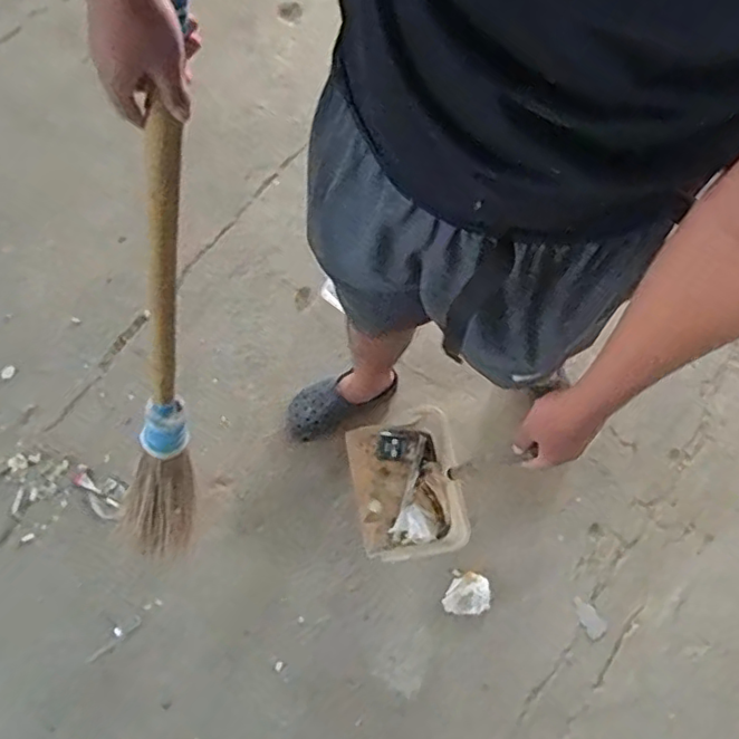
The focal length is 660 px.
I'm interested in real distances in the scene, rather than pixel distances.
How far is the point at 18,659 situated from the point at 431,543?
0.83 metres

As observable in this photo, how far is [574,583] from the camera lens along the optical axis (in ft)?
4.50

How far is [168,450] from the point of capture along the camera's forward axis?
0.97 m

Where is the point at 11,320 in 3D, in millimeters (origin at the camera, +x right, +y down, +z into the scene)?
(-795, -108, 1455)

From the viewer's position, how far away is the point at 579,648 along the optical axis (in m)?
1.33

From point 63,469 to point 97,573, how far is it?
0.763 ft

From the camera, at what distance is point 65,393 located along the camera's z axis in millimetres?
1429

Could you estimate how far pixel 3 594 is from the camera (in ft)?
4.29

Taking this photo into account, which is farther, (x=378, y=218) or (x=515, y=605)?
(x=515, y=605)

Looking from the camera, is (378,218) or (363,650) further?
(363,650)

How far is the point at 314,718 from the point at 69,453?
739 mm

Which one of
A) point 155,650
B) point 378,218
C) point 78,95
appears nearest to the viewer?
point 378,218

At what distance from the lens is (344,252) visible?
693 millimetres

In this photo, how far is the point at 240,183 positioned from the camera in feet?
5.21

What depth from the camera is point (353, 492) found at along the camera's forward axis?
1.39 meters

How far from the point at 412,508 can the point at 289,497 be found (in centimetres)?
27.1

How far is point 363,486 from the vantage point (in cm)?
132.7

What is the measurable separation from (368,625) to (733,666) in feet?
2.39

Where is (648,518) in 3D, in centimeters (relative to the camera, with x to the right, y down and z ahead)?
(59.7, 31.9, 140.3)

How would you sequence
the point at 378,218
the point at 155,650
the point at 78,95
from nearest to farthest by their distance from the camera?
the point at 378,218 → the point at 155,650 → the point at 78,95

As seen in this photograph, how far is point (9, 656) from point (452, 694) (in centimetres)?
86.7

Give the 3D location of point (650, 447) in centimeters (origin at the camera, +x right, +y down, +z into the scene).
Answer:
(61.8, 17.1, 144.3)
